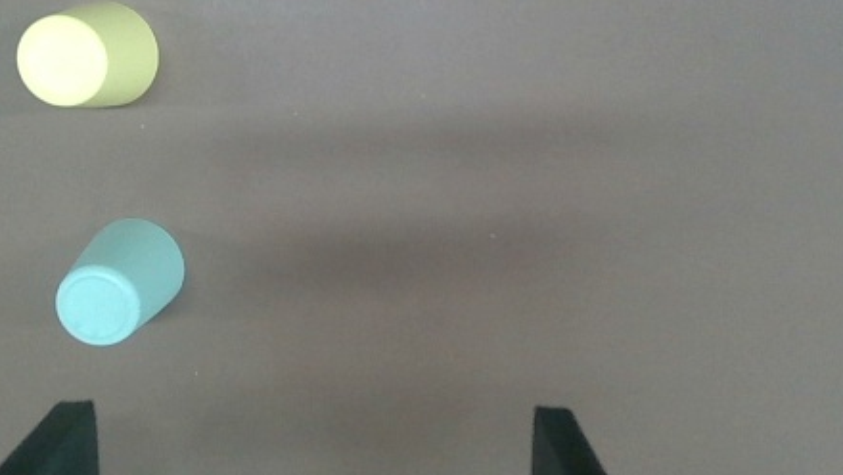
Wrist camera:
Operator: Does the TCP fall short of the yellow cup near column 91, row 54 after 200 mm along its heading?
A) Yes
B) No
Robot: A
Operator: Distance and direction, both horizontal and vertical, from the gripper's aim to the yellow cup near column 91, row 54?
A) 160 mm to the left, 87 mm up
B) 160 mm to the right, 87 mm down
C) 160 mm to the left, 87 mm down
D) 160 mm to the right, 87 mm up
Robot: A
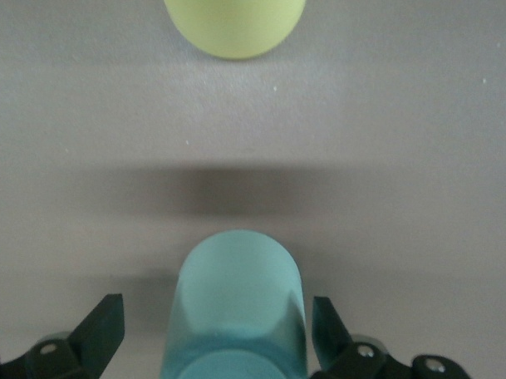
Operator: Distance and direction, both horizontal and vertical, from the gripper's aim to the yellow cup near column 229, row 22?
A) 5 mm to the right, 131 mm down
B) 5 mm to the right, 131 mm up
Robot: B
